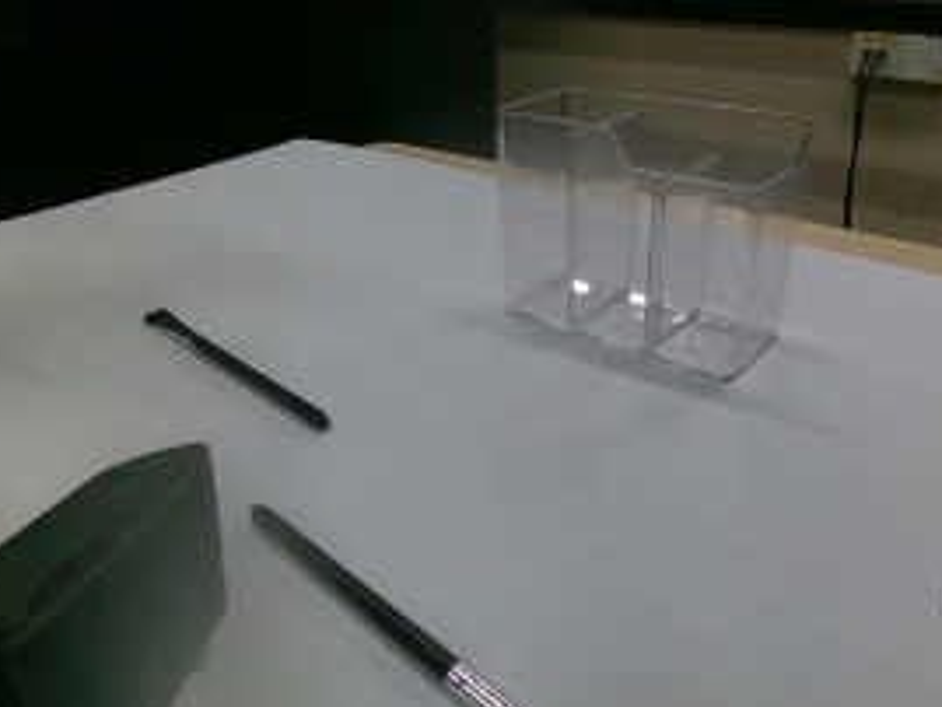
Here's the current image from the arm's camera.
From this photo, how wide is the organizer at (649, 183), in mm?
132 mm
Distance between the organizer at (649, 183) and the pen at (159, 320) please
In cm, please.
24.9 cm
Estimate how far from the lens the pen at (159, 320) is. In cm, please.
38.2 cm
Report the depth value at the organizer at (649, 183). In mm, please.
308 mm
